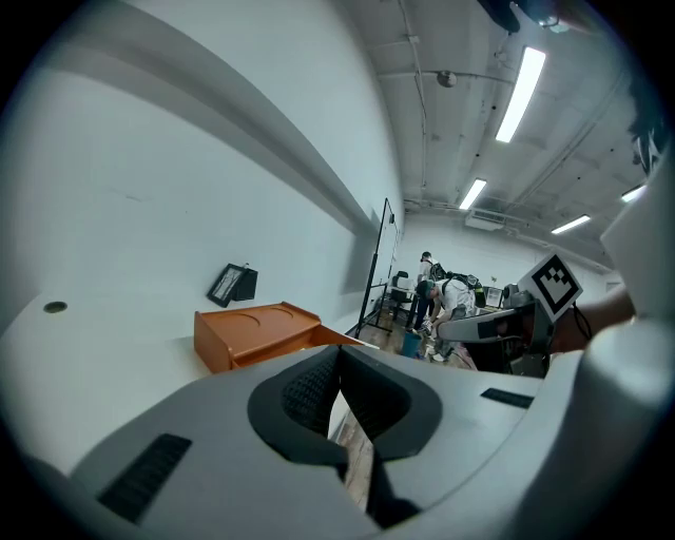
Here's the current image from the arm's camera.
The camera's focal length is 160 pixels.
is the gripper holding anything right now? no, nothing
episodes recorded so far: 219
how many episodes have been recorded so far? 219 episodes
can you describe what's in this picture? a fisheye view past dark gripper fingers shows a white table with an orange-brown box-like object and a small black framed item, with people working farther back in a white room.
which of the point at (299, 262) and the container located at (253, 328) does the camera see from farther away the point at (299, 262)
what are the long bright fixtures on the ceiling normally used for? lighting up the room
